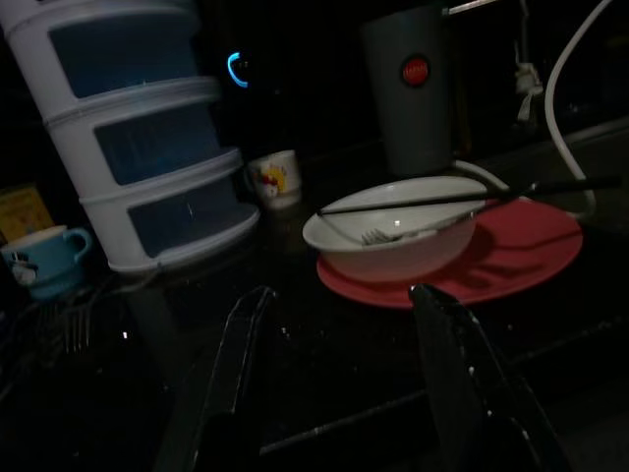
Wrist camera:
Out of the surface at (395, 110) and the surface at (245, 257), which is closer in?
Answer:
It's the surface at (245, 257).
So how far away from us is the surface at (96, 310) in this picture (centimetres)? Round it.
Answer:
The surface at (96, 310) sits about 46 centimetres away.
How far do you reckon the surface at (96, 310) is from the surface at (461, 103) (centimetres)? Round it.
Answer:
roughly 64 centimetres
